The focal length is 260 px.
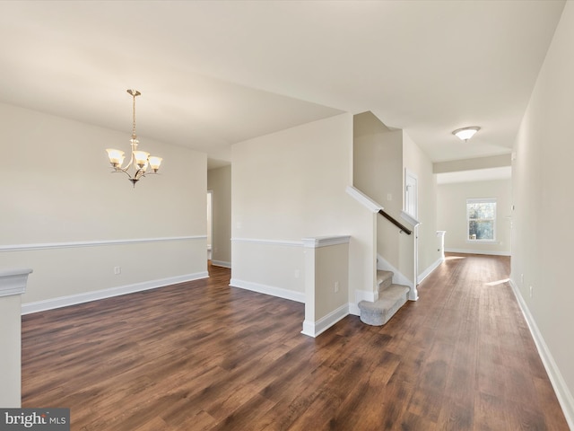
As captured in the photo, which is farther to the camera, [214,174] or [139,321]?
[214,174]

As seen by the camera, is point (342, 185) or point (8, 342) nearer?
point (8, 342)

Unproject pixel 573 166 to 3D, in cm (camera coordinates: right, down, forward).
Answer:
(180, -31, 162)

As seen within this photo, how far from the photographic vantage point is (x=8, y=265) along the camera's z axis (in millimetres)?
3354

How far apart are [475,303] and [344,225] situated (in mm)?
2438

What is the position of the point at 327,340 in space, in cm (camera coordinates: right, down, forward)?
(43, 133, 273)

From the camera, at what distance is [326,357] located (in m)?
2.39

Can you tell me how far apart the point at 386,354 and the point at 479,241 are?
9.37 metres

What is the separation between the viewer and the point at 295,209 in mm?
4129

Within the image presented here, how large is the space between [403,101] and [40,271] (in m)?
5.32

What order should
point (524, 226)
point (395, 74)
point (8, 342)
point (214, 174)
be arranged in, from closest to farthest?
1. point (8, 342)
2. point (395, 74)
3. point (524, 226)
4. point (214, 174)

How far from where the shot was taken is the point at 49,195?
3.68m

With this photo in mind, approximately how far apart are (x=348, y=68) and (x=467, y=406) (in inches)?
111

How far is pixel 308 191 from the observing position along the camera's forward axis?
395 centimetres

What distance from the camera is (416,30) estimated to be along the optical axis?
6.15 ft

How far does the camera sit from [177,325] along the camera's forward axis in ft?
10.2

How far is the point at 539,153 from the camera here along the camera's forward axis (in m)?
2.55

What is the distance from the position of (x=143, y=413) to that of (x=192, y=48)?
274cm

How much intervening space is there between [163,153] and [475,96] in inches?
196

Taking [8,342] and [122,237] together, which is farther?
[122,237]

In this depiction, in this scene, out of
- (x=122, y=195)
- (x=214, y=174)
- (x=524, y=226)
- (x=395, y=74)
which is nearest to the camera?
(x=395, y=74)

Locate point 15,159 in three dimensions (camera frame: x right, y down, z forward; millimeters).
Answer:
(-3607, -745, 3416)

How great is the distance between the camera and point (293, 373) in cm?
215
